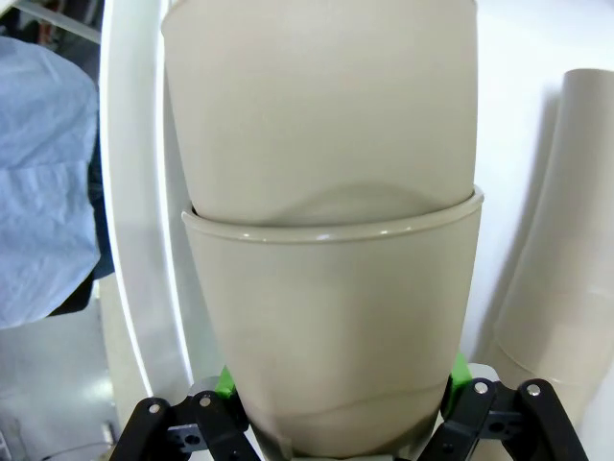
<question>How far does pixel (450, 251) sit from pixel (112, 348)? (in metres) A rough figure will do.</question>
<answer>1.95</answer>
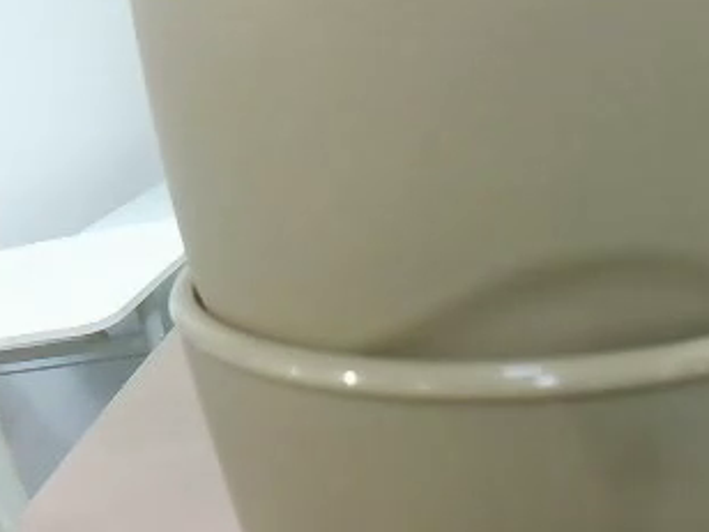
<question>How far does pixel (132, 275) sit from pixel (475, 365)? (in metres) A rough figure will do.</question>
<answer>1.30</answer>
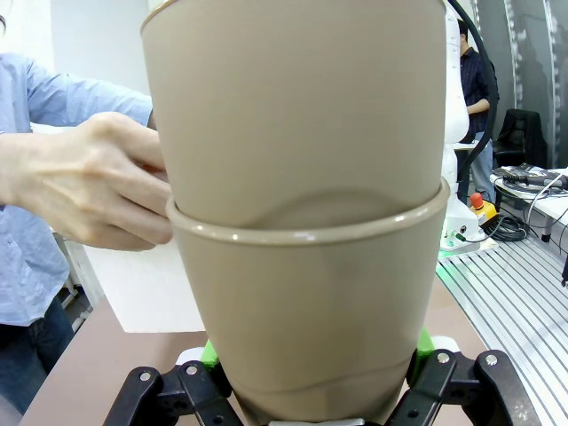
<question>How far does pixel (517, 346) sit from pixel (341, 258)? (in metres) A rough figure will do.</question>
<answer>0.61</answer>
